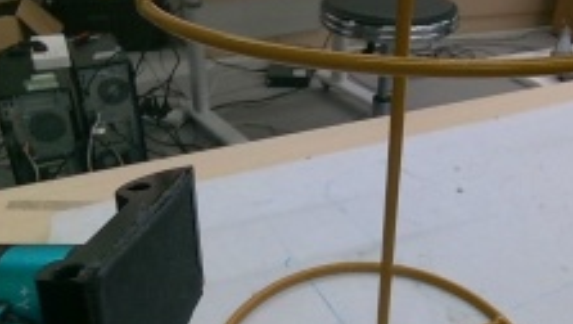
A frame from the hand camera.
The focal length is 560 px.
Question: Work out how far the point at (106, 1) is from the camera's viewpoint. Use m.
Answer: approx. 2.73 m

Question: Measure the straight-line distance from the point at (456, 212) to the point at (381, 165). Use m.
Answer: approx. 0.08 m

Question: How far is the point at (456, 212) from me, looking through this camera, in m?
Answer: approx. 0.38 m

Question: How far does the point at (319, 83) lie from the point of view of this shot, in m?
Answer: approx. 2.40 m

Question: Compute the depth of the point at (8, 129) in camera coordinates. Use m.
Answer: approx. 1.43 m

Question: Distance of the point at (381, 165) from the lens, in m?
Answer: approx. 0.44 m

